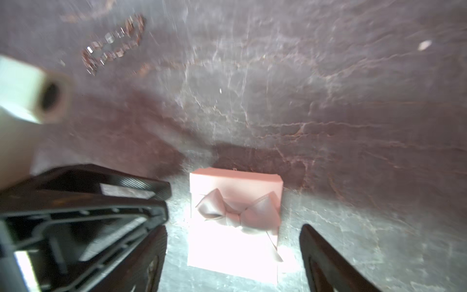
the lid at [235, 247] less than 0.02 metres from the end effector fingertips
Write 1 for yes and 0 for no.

0

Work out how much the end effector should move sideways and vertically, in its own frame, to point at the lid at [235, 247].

right: 0.003 metres, then down: 0.036 metres

